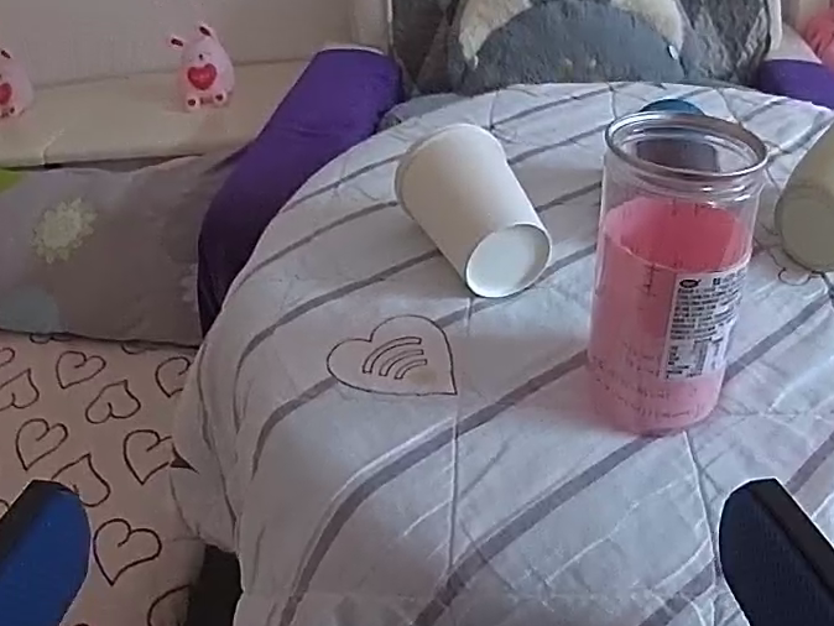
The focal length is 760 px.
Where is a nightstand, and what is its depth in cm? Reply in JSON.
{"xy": [95, 129], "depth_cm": 141.2}
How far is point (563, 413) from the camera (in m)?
0.349
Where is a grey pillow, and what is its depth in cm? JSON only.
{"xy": [46, 252], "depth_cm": 115.2}
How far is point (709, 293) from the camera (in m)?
0.292
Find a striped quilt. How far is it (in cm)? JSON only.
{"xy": [640, 518], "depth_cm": 29.3}
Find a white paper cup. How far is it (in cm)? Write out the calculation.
Position in the image: (473, 209)
Endpoints: (430, 136), (514, 293)
Apparent size = √((514 - 430)² + (293 - 136)²) = 178 px
True size ≈ 10.7 cm
Depth = focal length × true size / apparent size = 760 × 10.7 / 178 = 45.7 cm
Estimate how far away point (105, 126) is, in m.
1.421
